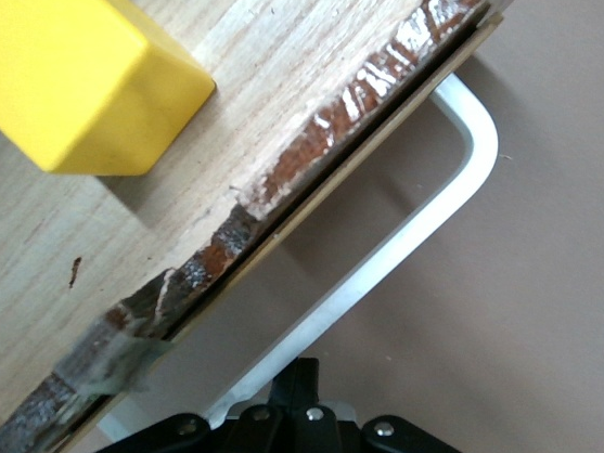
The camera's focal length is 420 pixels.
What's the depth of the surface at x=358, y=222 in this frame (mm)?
277 millimeters.
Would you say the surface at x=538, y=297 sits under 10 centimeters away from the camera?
No.
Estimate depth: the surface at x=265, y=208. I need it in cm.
10.2 centimeters.
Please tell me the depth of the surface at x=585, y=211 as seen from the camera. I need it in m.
0.245 meters.
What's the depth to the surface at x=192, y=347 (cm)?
31.0 centimeters.
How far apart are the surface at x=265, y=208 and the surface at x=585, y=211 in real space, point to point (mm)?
231 millimeters.
